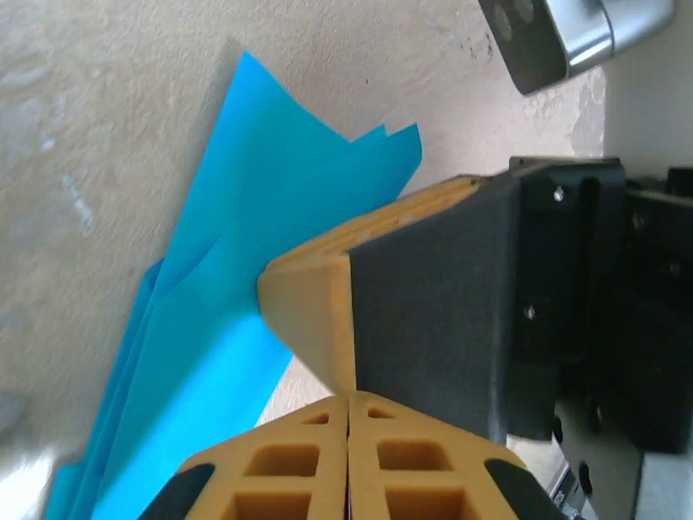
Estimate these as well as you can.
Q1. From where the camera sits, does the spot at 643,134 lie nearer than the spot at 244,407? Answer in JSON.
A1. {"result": true}

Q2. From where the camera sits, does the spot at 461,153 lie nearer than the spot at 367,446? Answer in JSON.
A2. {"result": false}

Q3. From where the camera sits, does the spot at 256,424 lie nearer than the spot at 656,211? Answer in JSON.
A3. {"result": false}

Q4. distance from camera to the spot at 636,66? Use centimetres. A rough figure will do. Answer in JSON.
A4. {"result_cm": 9}

